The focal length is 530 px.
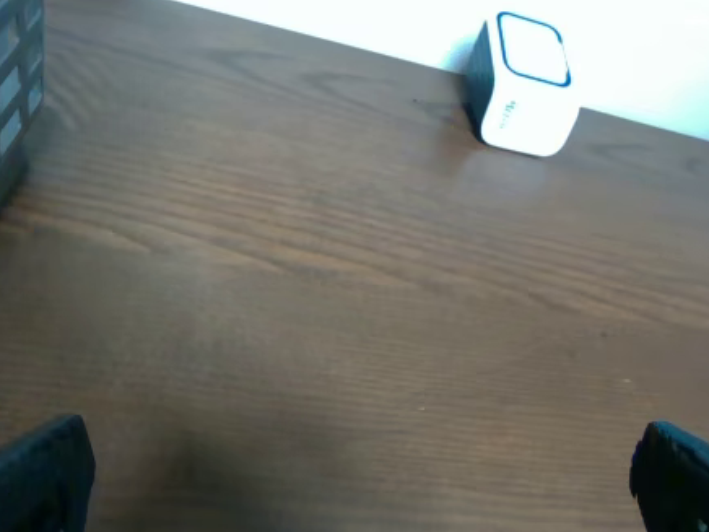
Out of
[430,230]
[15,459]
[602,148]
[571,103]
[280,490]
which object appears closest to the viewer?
[15,459]

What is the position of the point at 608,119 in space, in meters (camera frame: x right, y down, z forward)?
(0.308, -0.177, 0.623)

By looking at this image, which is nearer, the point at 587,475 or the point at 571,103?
the point at 587,475

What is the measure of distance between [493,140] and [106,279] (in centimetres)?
35.0

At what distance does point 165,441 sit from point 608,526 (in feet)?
0.689

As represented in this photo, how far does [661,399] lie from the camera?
1.041ft

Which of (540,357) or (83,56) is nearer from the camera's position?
(540,357)

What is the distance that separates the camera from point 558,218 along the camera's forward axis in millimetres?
432

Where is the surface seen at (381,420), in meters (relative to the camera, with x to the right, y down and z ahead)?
(0.013, 0.075, 0.257)

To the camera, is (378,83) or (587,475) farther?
(378,83)

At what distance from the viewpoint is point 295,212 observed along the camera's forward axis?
34.6 cm

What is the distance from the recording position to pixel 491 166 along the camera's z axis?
46.3 centimetres

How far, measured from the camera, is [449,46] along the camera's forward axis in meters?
0.568

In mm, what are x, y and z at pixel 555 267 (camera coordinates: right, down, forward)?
(148, 1, 382)

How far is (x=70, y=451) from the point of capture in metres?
0.084

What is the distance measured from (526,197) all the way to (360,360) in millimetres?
241

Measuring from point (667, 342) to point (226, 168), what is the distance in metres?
0.327

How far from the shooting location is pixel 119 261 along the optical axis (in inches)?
11.10

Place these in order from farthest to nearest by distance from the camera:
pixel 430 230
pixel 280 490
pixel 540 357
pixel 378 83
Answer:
pixel 378 83, pixel 430 230, pixel 540 357, pixel 280 490

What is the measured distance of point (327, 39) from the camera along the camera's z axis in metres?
0.552

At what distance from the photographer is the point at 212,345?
261mm

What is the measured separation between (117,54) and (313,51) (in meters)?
0.184

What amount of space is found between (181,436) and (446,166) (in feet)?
1.000
